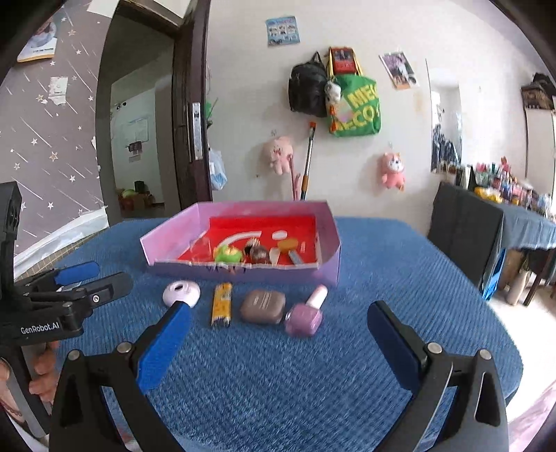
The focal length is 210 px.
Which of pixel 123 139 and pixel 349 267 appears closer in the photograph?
pixel 349 267

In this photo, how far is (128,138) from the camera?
133.07 inches

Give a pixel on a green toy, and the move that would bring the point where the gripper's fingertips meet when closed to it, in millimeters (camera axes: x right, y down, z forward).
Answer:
(227, 256), offset (-78, -15, 187)

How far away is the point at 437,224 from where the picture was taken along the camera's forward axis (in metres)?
1.18

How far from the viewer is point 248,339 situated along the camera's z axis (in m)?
0.21

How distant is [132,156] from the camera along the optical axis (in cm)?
352.3

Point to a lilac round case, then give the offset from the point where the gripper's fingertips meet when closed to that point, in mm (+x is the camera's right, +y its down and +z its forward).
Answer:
(181, 293), offset (-125, 29, 118)

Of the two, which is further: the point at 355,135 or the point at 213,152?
the point at 355,135

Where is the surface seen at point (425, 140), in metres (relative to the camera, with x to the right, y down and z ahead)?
(0.983, -0.675, 1.056)

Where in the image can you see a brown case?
(263, 306)

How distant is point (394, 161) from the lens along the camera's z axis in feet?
3.58

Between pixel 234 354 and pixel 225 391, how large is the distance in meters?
0.04

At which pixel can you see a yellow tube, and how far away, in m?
(221,304), 0.247 m

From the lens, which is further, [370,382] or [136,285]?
[136,285]

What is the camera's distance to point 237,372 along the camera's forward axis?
0.554 feet

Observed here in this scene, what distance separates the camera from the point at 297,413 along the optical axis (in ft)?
0.42

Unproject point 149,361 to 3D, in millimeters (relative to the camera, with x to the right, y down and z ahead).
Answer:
(-49, 46, 61)

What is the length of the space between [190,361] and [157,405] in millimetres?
62

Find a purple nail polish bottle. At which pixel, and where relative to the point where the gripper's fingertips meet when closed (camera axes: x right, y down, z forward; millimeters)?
(305,313), offset (27, 40, 88)

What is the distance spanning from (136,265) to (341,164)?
122.3 centimetres

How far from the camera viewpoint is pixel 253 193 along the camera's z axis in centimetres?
141.4

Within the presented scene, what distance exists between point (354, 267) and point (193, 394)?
0.29 m

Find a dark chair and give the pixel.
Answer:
[465, 229]
